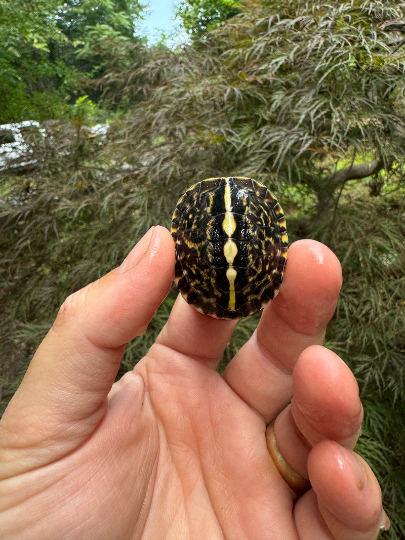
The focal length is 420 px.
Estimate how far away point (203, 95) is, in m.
0.153
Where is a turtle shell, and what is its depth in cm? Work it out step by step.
Location: (229, 246)
Opposite edges: (229, 176), (229, 318)
Size in pixels = 318 − 176 = 142 px
Physical size ≈ 3.6 cm
Depth = focal length × physical size / size in pixels = 420 × 3.6 / 142 = 10.6 cm
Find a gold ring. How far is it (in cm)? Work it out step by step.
Location: (284, 465)
Opposite edges: (266, 429), (301, 493)
Size in pixels = √((301 − 266)² + (493 − 429)²) = 73 px
Physical size ≈ 1.8 cm
Depth = focal length × physical size / size in pixels = 420 × 1.8 / 73 = 10.4 cm
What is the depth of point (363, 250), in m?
0.135
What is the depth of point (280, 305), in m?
0.111
